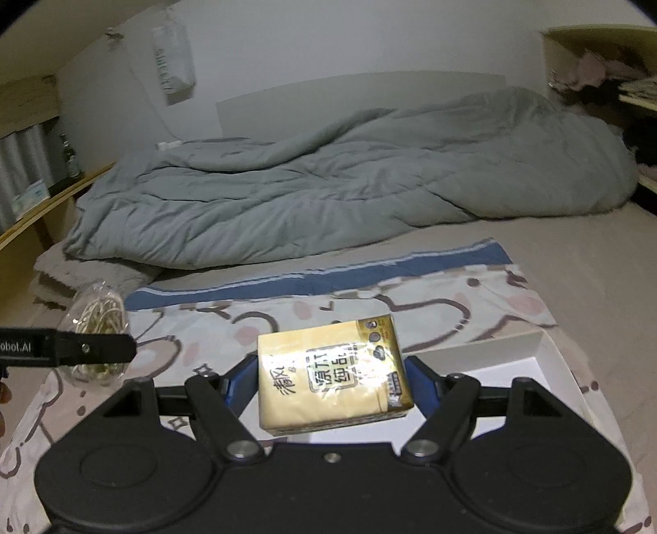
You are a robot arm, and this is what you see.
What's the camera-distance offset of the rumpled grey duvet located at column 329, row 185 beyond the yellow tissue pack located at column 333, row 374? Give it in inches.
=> 26.0 inches
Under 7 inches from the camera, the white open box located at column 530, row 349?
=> Nope
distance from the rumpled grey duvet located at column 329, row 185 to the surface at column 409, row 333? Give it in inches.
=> 19.5 inches
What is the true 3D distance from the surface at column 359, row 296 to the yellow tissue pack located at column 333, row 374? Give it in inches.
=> 16.0 inches
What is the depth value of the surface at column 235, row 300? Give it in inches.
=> 22.0 inches
